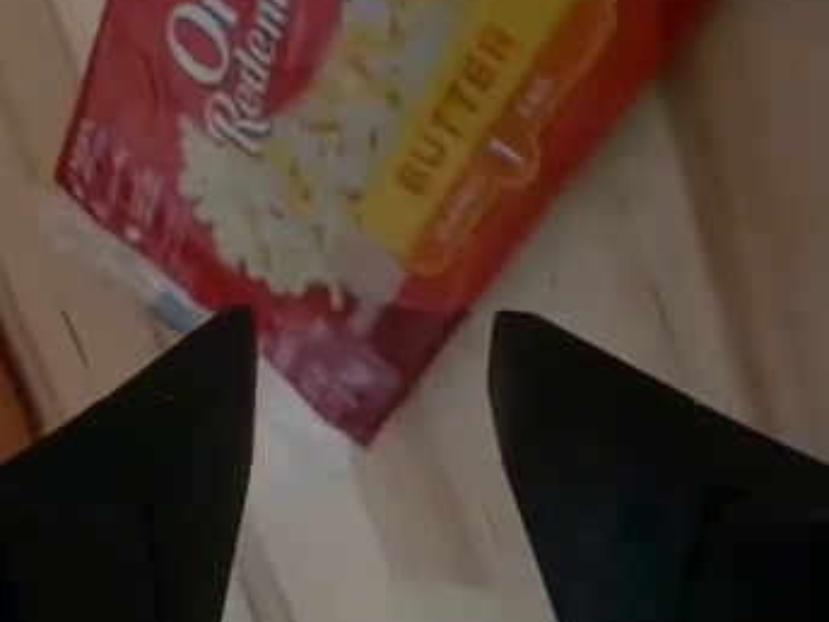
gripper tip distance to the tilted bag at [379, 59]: 0.057 m
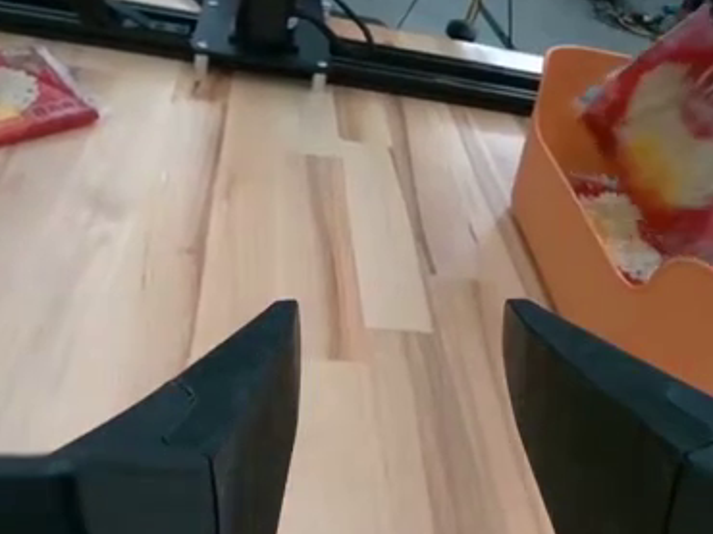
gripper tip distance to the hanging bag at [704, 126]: 0.352 m
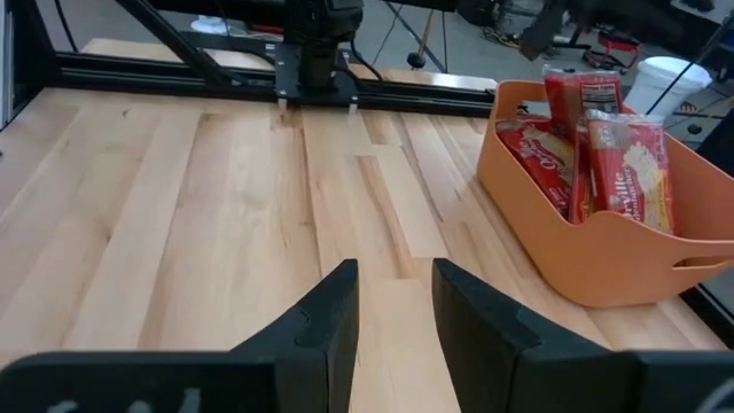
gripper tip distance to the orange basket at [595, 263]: 0.284 m
